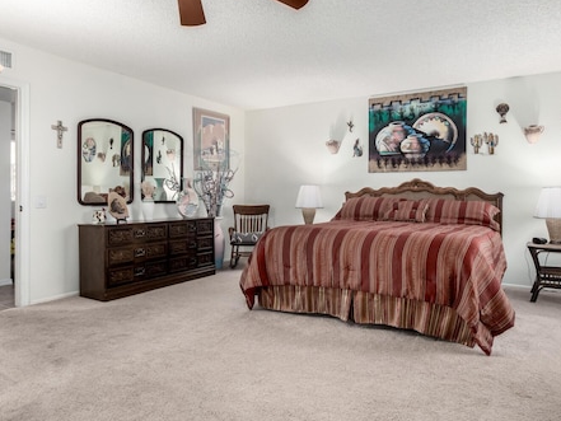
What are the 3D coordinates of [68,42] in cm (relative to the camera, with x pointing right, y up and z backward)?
(-201, 161, -388)

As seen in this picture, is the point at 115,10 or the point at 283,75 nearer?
the point at 115,10

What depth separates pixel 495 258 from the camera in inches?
141

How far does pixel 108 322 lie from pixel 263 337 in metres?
1.41

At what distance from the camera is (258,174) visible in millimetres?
6684

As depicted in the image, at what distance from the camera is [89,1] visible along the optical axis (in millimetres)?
3023

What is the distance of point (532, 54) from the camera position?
3694 mm

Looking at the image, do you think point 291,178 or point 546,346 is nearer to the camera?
point 546,346

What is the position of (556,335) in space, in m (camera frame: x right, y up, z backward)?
(2.14, -0.97, -2.91)

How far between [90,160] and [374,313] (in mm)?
3546

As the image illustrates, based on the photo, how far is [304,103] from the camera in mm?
6145

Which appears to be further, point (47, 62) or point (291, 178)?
point (291, 178)

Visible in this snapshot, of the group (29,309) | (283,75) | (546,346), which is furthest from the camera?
(283,75)

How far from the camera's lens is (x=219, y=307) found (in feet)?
12.8

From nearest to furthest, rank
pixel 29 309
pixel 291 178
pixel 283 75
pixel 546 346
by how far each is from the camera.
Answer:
1. pixel 546 346
2. pixel 29 309
3. pixel 283 75
4. pixel 291 178

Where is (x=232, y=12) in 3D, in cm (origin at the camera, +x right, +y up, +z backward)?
(-37, 157, -308)

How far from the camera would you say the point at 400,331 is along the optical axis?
3.10 metres

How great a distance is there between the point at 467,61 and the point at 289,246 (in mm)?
2749

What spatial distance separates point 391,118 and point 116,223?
3.72 meters

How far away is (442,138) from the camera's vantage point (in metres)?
4.97

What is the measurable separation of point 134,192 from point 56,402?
10.6ft

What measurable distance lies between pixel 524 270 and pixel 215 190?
4.28 metres

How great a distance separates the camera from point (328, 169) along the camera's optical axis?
19.5 feet
